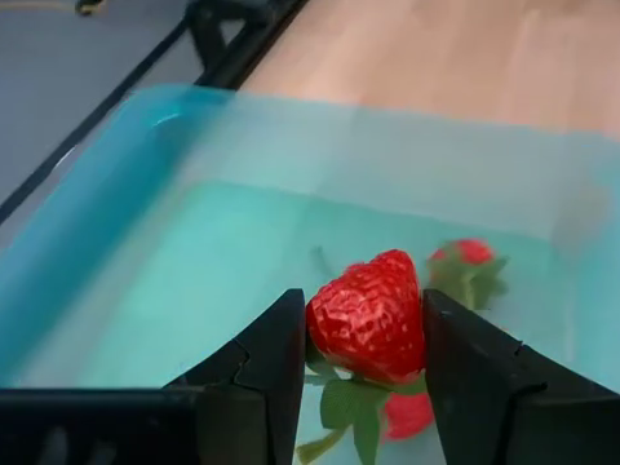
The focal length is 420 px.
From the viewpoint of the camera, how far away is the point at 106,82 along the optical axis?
6.705 feet

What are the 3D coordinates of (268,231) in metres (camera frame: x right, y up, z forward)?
(-0.025, 0.000, 0.256)

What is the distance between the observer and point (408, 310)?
9.3 centimetres

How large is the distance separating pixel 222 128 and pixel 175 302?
0.110 m

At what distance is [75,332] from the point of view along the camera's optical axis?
0.752ft

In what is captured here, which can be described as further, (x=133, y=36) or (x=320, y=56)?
(x=133, y=36)

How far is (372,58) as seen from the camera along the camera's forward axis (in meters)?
0.342

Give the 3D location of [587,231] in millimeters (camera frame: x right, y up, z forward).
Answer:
(155, 0, 226)

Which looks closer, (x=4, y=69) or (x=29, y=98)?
(x=29, y=98)

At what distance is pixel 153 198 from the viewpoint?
0.282 m

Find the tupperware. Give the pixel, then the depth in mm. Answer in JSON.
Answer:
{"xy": [168, 233], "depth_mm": 266}

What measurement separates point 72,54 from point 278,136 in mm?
2490

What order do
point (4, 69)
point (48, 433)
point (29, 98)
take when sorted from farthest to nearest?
1. point (4, 69)
2. point (29, 98)
3. point (48, 433)

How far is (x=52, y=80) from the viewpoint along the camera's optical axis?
212.2 centimetres

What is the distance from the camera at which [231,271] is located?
0.795ft

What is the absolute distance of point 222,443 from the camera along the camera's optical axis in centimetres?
4.4

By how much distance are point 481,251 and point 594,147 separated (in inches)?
2.65

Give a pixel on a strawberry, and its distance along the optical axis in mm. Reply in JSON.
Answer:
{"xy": [367, 317], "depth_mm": 90}

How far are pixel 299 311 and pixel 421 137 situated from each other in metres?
0.152
